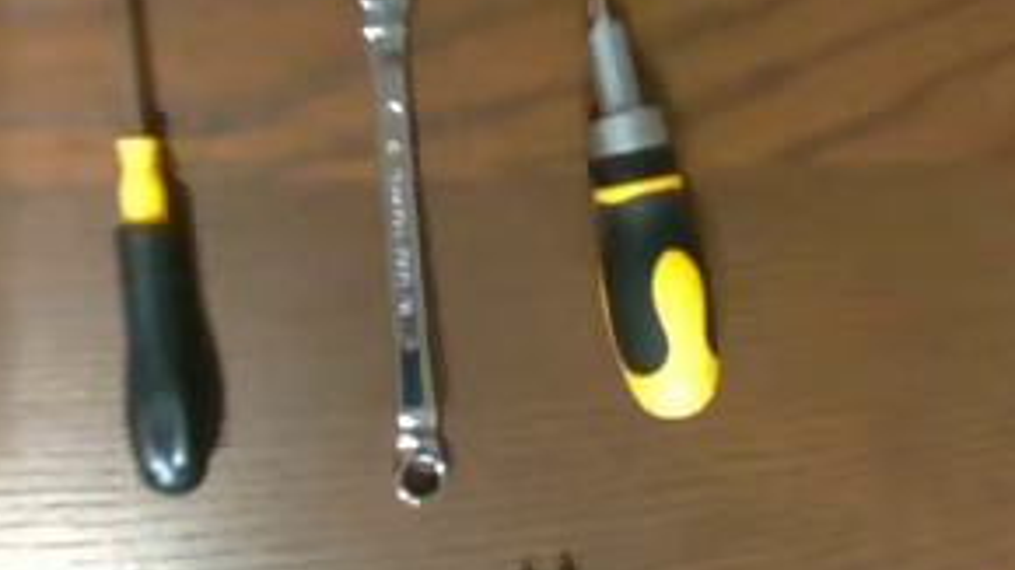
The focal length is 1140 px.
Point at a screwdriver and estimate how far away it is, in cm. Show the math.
Position in the image: (656, 298)
Opposite edges: (615, 9), (673, 418)
Apparent size = sqrt((673 - 615)^2 + (418 - 9)^2) = 413 px
Actual size: about 11.4 cm
Distance from the camera = focal length * actual size / apparent size = 1140 * 11.4 / 413 = 31.5 cm
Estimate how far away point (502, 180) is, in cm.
32.8
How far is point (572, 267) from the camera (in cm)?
33.3
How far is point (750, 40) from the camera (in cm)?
32.8
